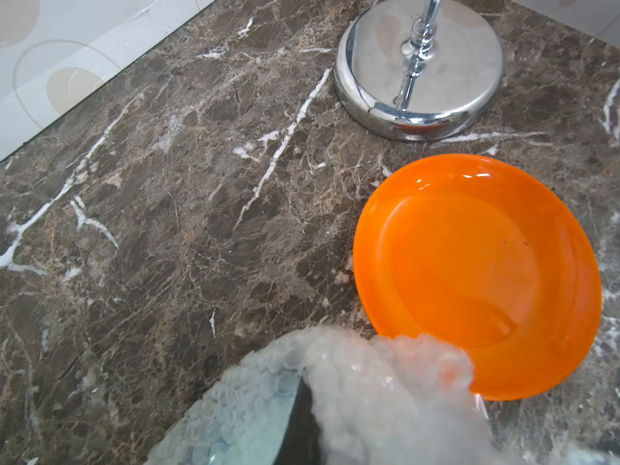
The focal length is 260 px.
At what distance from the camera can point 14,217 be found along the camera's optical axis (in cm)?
24.2

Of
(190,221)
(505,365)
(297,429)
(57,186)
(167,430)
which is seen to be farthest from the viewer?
(57,186)

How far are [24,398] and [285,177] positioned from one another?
0.237m

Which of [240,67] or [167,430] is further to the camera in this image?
[240,67]

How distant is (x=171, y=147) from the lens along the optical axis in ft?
0.812

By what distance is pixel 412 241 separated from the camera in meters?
0.184

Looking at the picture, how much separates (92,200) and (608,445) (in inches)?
15.80

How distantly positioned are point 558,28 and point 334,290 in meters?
0.319

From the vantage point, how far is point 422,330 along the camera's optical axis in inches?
6.47

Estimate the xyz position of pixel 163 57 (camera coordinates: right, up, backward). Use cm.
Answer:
(-15.8, 17.9, -28.9)

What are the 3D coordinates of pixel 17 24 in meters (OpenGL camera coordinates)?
(-0.269, 0.179, -0.250)

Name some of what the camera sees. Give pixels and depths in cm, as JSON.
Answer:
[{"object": "bright orange plate", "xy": [475, 274], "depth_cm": 17.4}]

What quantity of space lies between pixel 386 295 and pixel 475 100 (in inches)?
6.45

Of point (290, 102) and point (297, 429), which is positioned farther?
point (290, 102)

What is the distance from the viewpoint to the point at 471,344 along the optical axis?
16.0 cm

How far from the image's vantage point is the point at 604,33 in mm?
268

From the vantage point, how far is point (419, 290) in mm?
174

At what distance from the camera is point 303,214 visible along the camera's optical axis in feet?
0.689
